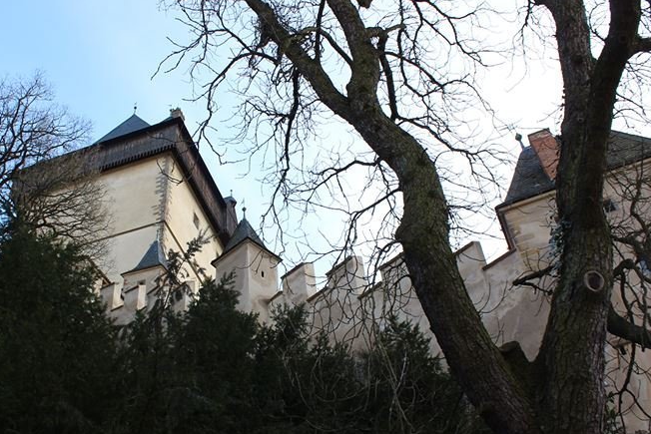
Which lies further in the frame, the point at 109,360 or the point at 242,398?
the point at 242,398

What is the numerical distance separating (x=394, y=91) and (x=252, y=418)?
3.58 metres

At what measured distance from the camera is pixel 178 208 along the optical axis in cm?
2350

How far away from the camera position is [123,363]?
5.93 m

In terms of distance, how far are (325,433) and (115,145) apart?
2049 centimetres

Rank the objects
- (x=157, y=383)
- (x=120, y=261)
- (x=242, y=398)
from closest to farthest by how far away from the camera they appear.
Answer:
(x=157, y=383) → (x=242, y=398) → (x=120, y=261)

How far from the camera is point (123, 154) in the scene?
24.5 metres

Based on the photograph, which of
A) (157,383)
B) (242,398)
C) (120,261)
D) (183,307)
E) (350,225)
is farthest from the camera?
(120,261)

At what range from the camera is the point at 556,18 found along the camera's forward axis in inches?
184

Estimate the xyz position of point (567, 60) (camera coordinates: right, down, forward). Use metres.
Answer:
(1.42, -0.92, 4.44)

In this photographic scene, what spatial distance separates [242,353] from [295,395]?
0.89m

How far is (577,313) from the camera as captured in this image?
3.33 metres

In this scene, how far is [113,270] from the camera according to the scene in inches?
833

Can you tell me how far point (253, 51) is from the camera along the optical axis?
18.2ft

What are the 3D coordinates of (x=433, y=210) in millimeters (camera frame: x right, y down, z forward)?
(575, -36, 3940)

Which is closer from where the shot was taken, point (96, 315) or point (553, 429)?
point (553, 429)

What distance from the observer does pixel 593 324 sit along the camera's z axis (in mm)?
3286

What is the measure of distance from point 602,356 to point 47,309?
202 inches

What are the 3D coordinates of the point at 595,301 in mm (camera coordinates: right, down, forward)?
(1197, 380, 3326)

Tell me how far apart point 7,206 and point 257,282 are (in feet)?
14.3

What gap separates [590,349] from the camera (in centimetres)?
321

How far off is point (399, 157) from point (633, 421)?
6.75m
